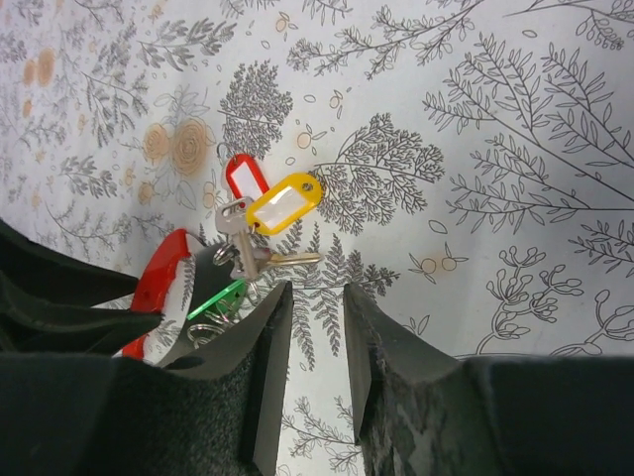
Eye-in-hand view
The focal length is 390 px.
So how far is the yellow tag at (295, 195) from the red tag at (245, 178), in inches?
About 1.7 in
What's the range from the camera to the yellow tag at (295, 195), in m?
About 0.201 m
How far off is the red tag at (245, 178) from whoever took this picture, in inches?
About 9.0 in
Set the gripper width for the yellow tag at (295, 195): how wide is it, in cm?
About 2.1 cm
